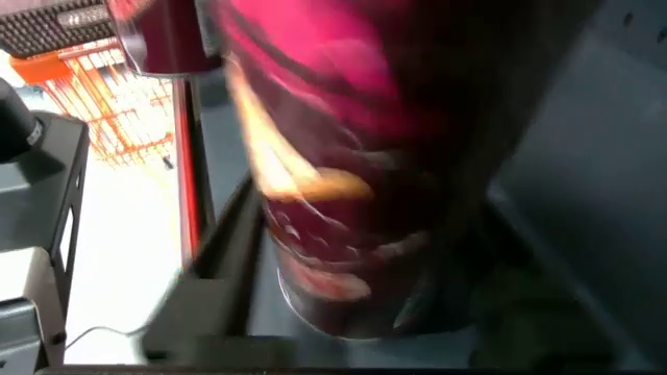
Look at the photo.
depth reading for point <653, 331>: 15 cm
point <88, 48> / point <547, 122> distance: 72 cm
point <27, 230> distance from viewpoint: 33 cm
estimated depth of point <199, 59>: 21 cm
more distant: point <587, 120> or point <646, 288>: Point <587, 120>
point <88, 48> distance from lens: 61 cm
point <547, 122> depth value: 21 cm
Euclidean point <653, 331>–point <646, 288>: 2 cm
